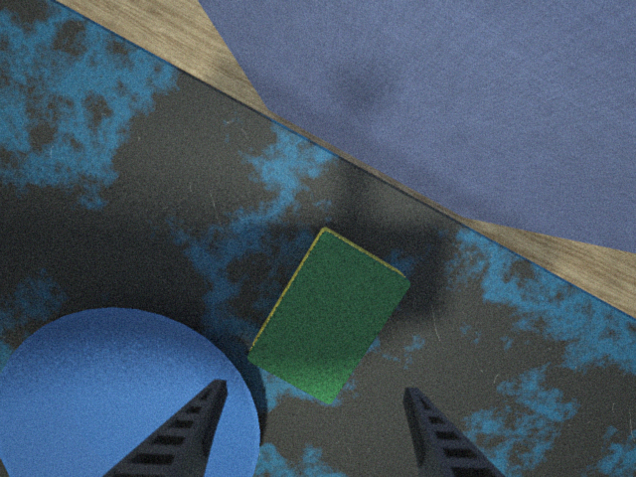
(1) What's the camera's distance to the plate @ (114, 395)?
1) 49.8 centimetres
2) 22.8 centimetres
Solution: 2
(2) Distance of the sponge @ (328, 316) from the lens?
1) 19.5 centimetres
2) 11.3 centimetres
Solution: 1
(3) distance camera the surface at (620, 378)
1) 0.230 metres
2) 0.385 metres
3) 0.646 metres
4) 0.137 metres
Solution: 1
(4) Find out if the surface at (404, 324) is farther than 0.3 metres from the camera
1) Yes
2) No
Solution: 2
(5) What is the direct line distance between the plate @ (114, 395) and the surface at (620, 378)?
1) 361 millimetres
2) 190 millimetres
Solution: 1
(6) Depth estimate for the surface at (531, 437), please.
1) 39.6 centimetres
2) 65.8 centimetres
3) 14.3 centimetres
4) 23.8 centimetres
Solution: 4
